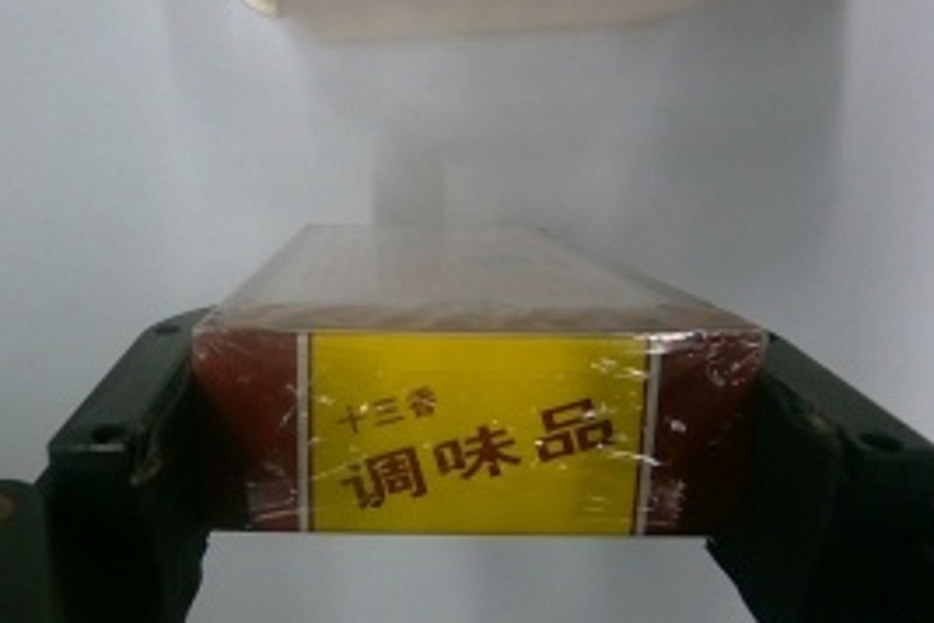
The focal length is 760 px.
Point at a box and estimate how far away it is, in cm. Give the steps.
Location: (463, 383)
Edge pixels: (196, 377), (749, 386)
Span in pixels = sqrt((749 - 196)^2 + (386 - 377)^2) = 553 px
True span ≈ 5.4 cm
Distance from the camera = focal length * true span / span in pixels = 760 * 5.4 / 553 = 7.4 cm
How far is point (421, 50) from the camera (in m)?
0.23
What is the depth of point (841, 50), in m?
0.23
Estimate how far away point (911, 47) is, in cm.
22.9
